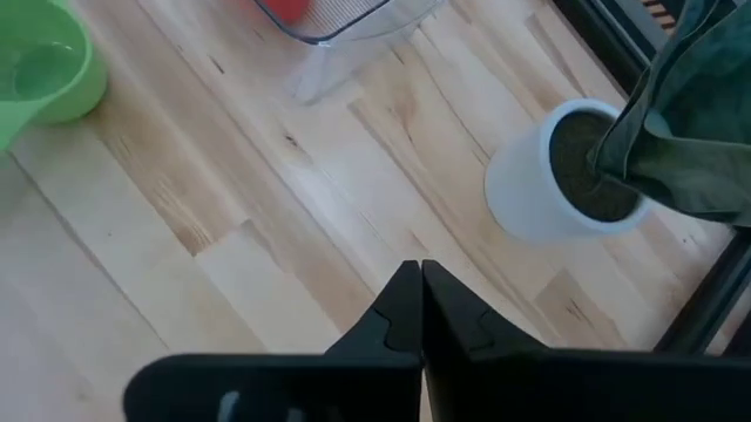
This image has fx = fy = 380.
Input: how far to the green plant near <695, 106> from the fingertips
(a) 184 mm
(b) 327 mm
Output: (a) 184 mm
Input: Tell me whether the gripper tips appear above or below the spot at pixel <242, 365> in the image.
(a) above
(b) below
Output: (a) above
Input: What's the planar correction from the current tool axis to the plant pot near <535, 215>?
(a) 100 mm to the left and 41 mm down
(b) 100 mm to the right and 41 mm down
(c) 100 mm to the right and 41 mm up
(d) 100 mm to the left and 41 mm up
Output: (b) 100 mm to the right and 41 mm down
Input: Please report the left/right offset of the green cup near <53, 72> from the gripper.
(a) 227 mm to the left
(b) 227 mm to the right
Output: (a) 227 mm to the left
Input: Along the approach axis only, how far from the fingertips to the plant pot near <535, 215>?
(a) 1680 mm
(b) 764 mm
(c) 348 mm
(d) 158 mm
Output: (d) 158 mm
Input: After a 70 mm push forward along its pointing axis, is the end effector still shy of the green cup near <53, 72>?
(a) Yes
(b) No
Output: (a) Yes
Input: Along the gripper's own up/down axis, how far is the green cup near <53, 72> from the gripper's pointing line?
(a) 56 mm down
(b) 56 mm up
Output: (b) 56 mm up
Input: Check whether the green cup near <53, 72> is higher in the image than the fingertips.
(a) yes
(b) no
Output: (a) yes
